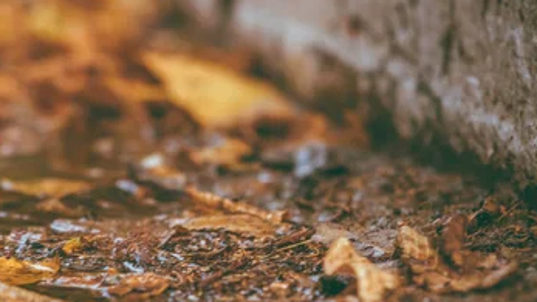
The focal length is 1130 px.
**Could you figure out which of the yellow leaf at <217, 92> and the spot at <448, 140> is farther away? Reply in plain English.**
Of the yellow leaf at <217, 92> and the spot at <448, 140>, the more distant from the viewpoint is the yellow leaf at <217, 92>.

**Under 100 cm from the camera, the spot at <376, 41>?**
Yes.

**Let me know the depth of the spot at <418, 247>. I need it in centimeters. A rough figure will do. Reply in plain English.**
From the lens, the spot at <418, 247> is about 45 cm away.

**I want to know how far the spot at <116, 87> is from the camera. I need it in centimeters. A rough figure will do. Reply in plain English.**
The distance from the camera to the spot at <116, 87> is 76 cm.

